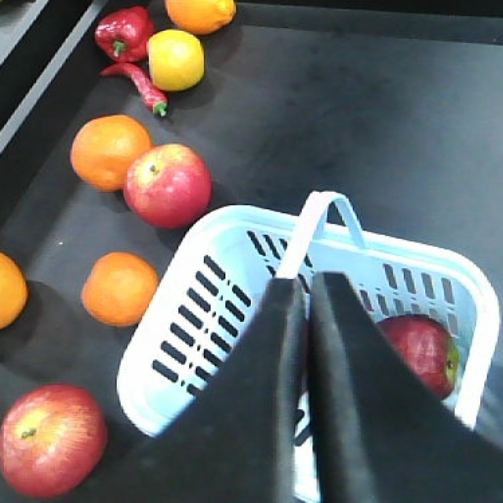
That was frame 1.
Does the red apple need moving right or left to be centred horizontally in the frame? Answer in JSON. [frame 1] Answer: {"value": "right"}
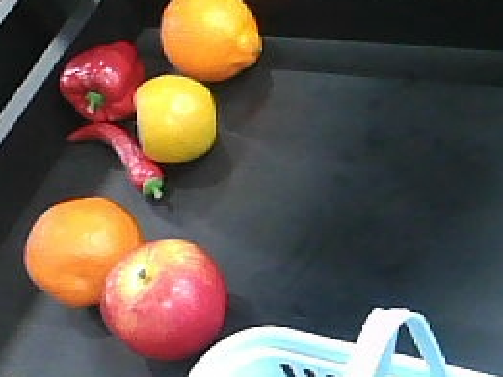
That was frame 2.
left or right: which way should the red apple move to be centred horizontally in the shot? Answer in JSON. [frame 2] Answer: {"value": "right"}
